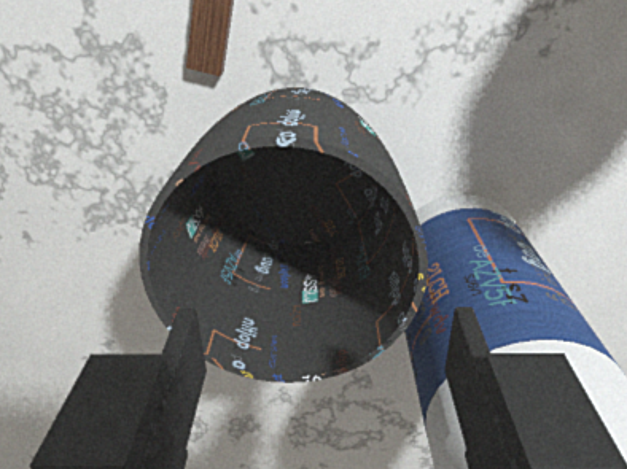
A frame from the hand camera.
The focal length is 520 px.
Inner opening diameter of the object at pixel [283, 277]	8.2 centimetres
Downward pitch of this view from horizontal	62°
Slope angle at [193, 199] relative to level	85°
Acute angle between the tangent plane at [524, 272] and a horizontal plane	90°
